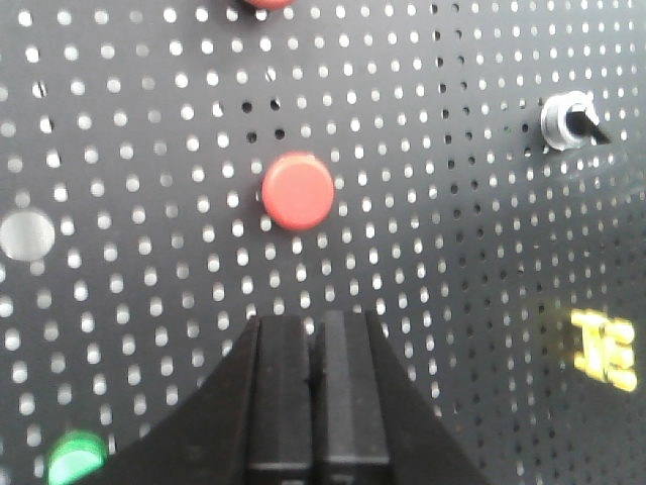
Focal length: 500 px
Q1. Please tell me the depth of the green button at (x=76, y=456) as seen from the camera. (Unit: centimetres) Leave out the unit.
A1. 23.2

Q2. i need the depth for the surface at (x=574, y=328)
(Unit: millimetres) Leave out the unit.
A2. 372

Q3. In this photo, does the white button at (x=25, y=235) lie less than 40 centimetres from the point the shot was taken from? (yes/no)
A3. yes

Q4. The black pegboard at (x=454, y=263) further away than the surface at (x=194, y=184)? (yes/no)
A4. yes

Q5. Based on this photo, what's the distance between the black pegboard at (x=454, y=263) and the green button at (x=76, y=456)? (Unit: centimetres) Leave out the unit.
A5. 23.5

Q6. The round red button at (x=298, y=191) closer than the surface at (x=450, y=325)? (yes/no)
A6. yes

